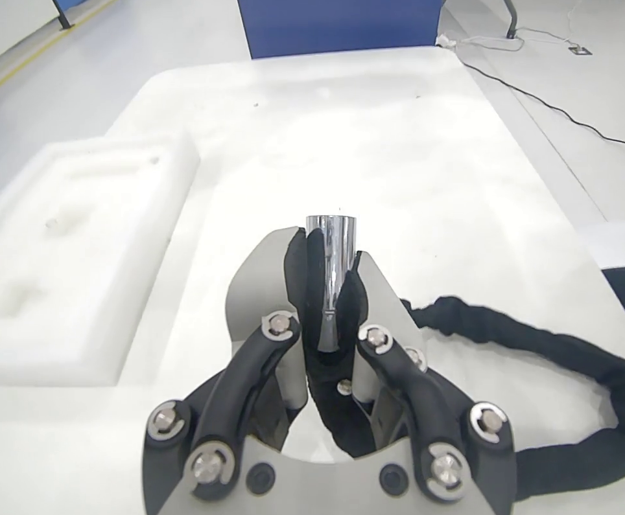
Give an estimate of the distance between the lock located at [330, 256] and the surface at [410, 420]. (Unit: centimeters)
6.2 centimeters
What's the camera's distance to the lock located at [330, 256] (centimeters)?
11.4 centimeters
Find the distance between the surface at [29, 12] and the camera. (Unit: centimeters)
283.0 centimeters
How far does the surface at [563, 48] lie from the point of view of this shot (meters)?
1.862 meters
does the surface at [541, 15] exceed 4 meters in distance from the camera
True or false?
false
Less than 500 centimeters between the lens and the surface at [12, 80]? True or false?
true
